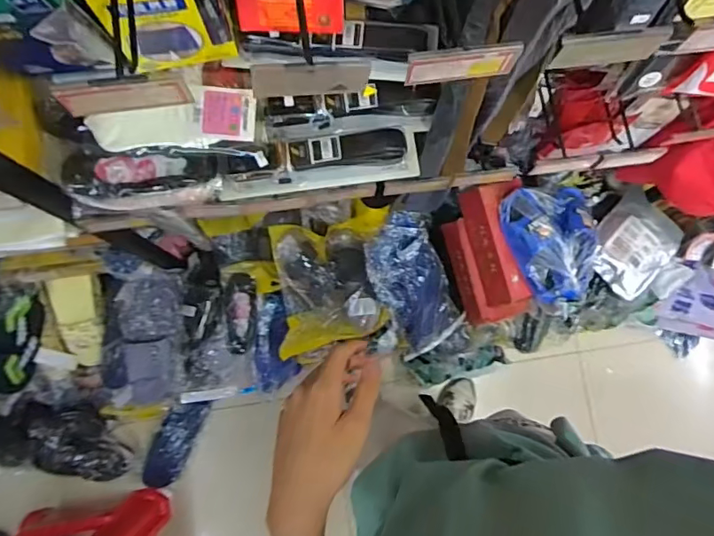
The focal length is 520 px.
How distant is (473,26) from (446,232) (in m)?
0.707

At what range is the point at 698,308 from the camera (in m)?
1.504

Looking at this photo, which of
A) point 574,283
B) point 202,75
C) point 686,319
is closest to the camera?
point 202,75

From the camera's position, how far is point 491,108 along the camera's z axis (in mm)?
716

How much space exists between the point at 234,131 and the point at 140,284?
2.100 ft

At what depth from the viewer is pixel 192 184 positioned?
2.396ft

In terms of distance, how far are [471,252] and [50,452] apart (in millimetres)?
1229

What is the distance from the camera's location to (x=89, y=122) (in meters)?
0.737

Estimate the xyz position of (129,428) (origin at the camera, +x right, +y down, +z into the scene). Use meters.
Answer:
(-0.646, 0.457, 1.510)

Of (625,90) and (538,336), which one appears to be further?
(538,336)

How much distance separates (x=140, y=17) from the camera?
572 mm

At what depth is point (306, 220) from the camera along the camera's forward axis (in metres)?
1.322

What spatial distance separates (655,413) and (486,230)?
3.481 feet

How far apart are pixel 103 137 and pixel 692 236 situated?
1.358 meters

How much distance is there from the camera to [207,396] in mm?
1332

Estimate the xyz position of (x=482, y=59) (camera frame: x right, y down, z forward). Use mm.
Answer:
(110, -182, 447)

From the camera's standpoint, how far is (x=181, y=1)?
1.887 feet

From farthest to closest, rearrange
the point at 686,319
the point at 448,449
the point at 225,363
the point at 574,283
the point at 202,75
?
the point at 686,319 > the point at 225,363 > the point at 574,283 > the point at 202,75 > the point at 448,449

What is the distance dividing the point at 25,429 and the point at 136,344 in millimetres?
506

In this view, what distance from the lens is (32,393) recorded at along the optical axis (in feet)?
4.556

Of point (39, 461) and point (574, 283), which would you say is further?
point (39, 461)

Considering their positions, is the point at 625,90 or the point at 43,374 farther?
the point at 43,374

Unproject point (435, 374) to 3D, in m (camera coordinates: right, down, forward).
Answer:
(0.226, 0.306, 1.487)
